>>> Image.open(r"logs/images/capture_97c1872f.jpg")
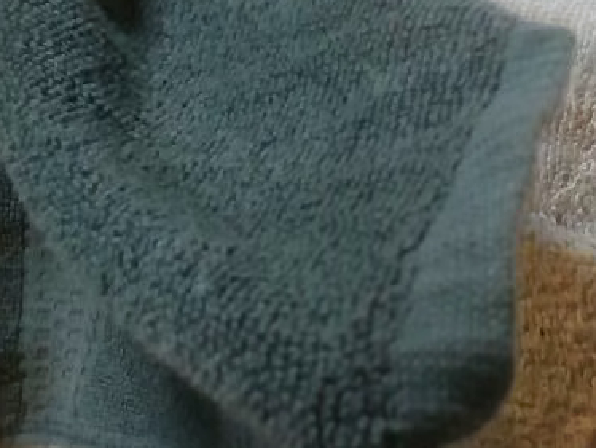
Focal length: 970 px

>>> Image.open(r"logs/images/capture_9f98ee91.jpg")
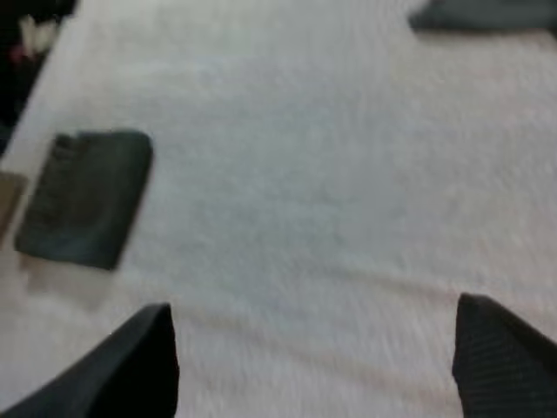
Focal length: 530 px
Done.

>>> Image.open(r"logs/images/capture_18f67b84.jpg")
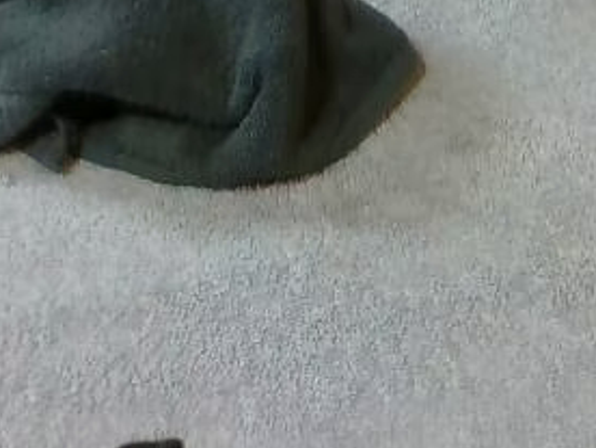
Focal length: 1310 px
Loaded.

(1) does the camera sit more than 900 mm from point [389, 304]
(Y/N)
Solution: N.
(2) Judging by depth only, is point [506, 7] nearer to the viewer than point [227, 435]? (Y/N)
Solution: N.
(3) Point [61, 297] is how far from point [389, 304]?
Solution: About 109 mm.
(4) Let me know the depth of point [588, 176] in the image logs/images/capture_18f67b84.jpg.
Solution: About 437 mm.
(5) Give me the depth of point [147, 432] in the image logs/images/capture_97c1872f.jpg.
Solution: About 188 mm.
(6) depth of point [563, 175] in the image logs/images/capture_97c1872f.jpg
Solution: About 243 mm.
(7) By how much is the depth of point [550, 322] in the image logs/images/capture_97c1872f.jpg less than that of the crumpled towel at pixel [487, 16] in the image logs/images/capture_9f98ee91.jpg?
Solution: 170 mm.
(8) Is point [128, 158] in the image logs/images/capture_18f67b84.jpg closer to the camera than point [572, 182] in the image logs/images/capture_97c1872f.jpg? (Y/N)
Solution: N.
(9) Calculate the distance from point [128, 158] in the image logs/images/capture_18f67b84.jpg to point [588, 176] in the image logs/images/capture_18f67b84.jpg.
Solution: About 164 mm.
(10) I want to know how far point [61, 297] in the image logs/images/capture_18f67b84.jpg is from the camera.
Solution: About 445 mm.
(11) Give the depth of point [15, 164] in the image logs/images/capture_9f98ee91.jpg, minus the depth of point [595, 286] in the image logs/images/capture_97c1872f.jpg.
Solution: 376 mm.
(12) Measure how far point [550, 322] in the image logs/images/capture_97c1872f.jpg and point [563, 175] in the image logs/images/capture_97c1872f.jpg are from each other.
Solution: About 37 mm.
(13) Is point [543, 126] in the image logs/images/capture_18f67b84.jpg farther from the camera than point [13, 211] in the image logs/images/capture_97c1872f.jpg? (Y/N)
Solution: Y.
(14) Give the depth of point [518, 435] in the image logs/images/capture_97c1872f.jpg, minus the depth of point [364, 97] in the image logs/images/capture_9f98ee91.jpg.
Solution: -205 mm.
